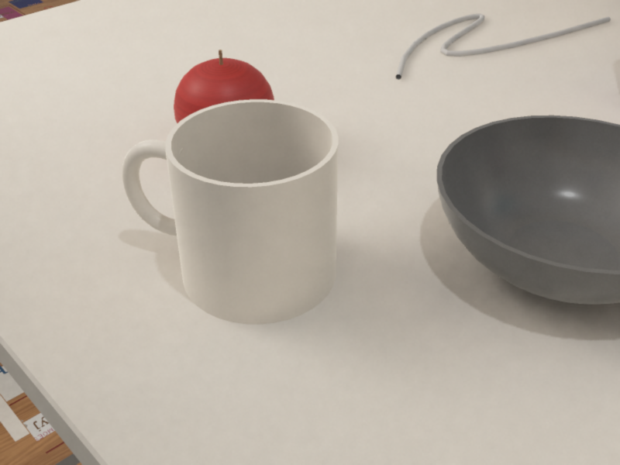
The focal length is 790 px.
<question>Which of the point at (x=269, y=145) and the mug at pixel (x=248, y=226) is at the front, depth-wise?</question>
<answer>mug at pixel (x=248, y=226)</answer>
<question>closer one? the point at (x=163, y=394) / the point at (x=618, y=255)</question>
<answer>point at (x=163, y=394)</answer>
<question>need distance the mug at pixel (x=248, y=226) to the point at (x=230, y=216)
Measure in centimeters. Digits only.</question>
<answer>1.0</answer>
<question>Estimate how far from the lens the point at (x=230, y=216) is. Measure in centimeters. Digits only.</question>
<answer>39.2</answer>
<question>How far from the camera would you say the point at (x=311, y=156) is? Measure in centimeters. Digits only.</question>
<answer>45.7</answer>
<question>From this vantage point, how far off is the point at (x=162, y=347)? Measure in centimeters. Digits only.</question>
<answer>42.1</answer>
